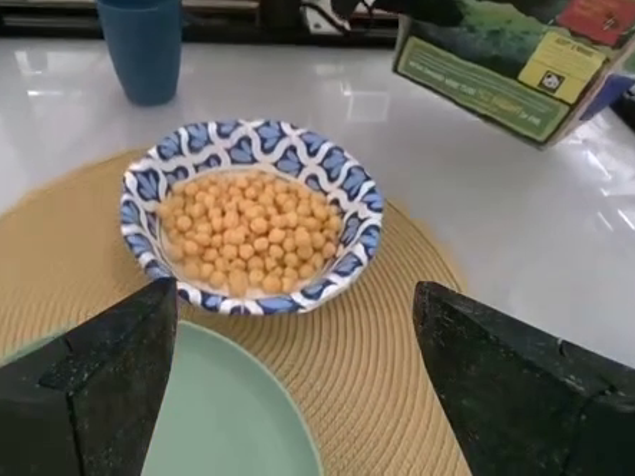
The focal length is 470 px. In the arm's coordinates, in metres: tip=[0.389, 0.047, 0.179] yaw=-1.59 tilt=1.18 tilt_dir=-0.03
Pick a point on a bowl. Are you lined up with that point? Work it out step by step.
Bowl: at (250, 218)
Spot straight below the gripper: below the image
Error right in the image ~ -0.013 m
Error up in the image ~ 0.182 m
Image right, in the arm's axes = (cos(yaw), sin(yaw)) = (cos(-1.59), sin(-1.59)) = (-0.019, -1.000)
Image up, in the arm's axes = (-sin(yaw), cos(yaw)) = (1.000, -0.019)
Move = error right * image right + error up * image up = -0.013 * (-0.019, -1.000) + 0.182 * (1.000, -0.019) = (0.182, 0.010) m
Goal = tip + move = (0.389, 0.047) + (0.182, 0.010) = (0.571, 0.057) m
Length of the move = sqrt(0.182**2 + 0.010**2) = 0.182 m
Lined up (within 0.02 m)? 0.182 >= 0.02, so no
